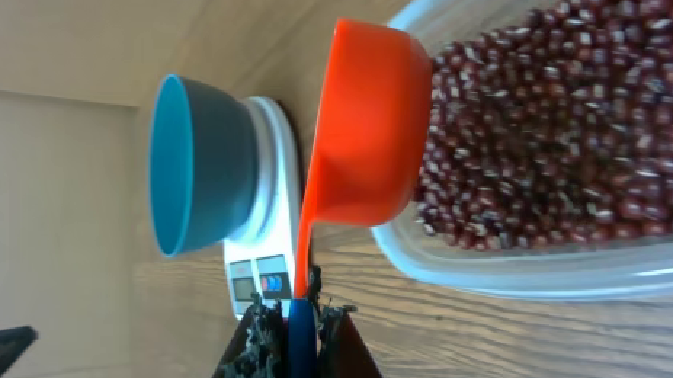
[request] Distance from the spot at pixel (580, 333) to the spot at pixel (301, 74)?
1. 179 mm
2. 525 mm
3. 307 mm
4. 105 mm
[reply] 3
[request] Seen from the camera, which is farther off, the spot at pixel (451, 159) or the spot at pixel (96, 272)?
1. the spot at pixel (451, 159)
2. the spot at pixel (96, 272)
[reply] 2
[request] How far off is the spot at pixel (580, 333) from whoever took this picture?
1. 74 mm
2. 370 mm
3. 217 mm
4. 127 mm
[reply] 3
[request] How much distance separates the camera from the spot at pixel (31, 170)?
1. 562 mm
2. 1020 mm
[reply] 2
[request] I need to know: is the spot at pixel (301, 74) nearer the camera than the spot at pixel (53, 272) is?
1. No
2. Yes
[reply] 2
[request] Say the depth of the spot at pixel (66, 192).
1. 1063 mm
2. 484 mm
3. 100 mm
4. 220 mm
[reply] 1
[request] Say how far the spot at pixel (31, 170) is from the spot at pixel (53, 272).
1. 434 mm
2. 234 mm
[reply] 2
